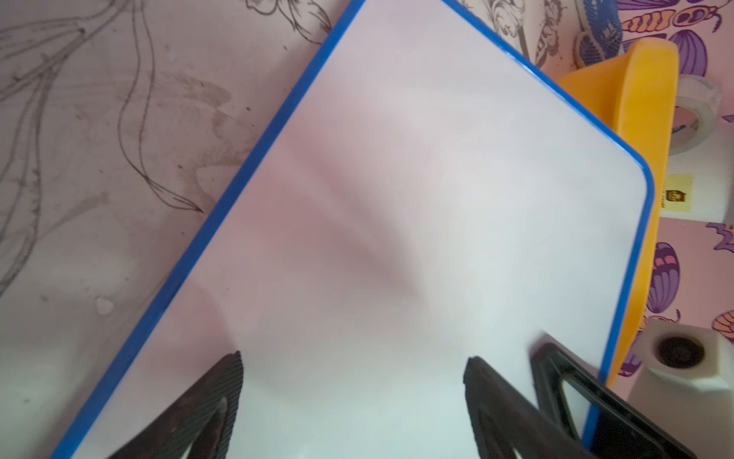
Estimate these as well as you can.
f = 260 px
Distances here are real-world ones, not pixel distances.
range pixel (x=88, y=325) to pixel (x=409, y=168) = 0.14m
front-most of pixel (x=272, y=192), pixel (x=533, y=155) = pixel (x=272, y=192)
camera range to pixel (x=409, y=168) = 0.13m
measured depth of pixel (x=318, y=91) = 0.12m
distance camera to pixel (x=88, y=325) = 0.10m
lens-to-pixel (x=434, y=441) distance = 0.13m
